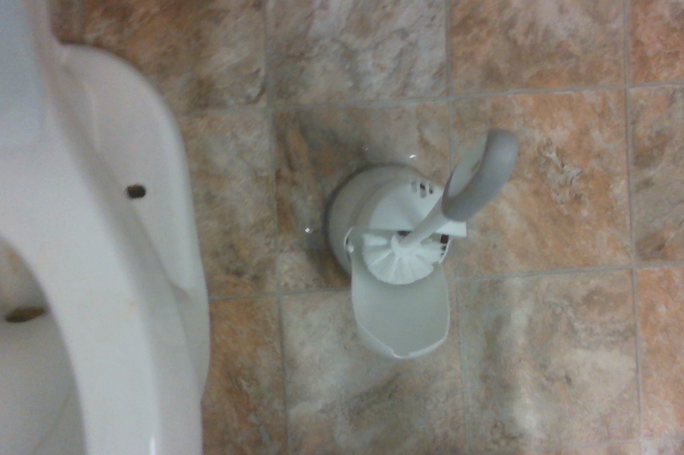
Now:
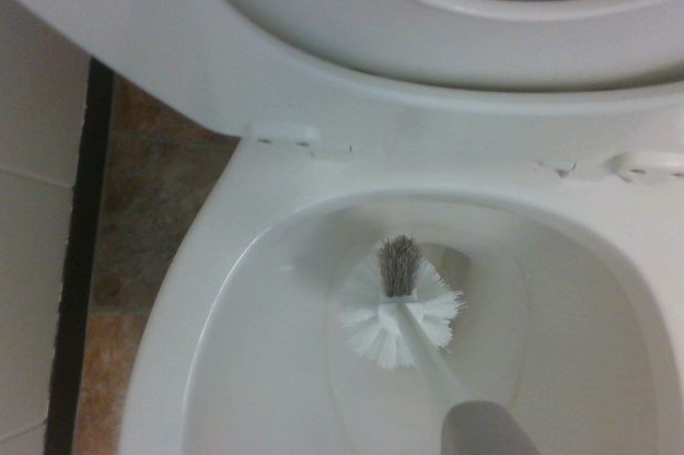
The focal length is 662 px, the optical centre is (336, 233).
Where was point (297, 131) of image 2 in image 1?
out of view
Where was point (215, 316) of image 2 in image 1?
out of view
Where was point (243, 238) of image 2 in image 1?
out of view
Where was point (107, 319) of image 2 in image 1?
out of view
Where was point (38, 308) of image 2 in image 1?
out of view
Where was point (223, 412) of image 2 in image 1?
out of view
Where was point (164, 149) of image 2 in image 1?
out of view
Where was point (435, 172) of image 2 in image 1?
out of view
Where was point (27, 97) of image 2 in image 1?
out of view
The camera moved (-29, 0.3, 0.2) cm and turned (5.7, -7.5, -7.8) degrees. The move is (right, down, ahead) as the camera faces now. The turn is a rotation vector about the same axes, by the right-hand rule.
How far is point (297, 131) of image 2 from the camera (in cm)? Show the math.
Match in image 1: out of view, so can't triangulate
Depth by eye ≈ 30.3 cm
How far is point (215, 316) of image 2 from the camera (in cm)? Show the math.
Match in image 1: out of view, so can't triangulate
Depth by eye ≈ 37.4 cm
